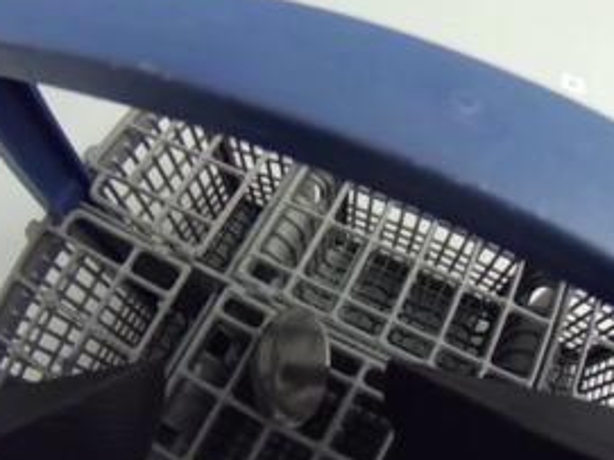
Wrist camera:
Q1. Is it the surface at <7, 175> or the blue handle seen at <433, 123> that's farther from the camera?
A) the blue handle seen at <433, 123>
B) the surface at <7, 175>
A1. B

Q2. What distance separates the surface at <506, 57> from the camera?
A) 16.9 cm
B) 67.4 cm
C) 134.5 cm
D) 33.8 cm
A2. D

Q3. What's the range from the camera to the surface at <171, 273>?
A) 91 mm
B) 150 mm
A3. B

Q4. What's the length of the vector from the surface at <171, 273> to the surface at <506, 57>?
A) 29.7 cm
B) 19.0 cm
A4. A

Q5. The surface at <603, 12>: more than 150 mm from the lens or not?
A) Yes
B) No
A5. A

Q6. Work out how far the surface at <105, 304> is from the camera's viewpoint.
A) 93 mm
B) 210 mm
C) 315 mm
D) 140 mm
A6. D

